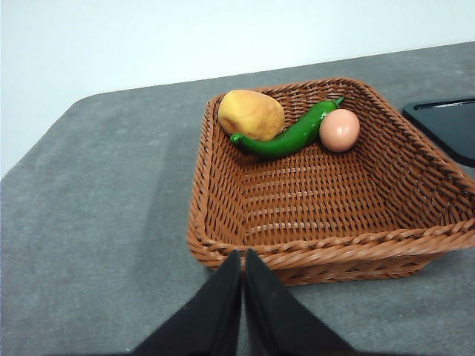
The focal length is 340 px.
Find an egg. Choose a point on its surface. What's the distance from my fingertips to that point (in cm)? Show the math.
Where the fingertips would meet: pixel (245, 259), depth ≈ 12.3 cm
Egg: pixel (339, 130), depth ≈ 35.6 cm
Forward = object depth − fingertip depth = 35.6 − 12.3 = 23.3 cm
Right of the fingertips ≈ 10.1 cm
Down from the fingertips ≈ -8.1 cm
Distance = √(forward² + right² + down²) = √(23.3² + 10.1² + (-8.1)²) = 26.7 cm
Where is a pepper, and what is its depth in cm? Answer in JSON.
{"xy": [293, 135], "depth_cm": 37.7}
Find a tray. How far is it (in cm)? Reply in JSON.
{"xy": [445, 126], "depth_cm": 41.7}
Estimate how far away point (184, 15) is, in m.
0.63
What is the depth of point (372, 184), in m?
0.32
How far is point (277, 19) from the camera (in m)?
0.65
